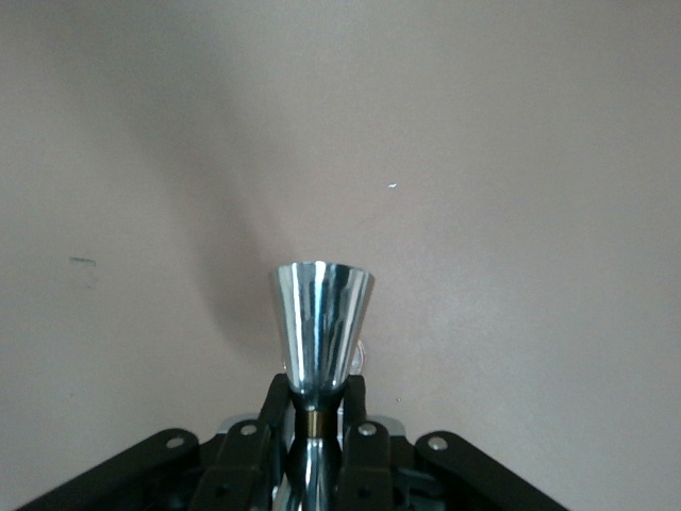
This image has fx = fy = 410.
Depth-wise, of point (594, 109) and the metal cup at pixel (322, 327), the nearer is the metal cup at pixel (322, 327).
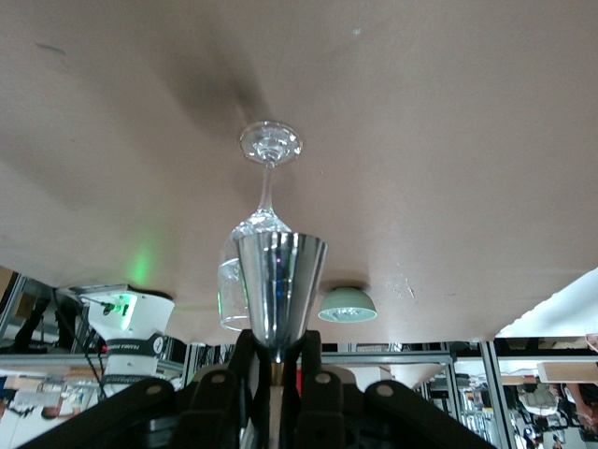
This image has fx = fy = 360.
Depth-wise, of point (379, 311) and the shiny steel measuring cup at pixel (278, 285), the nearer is the shiny steel measuring cup at pixel (278, 285).
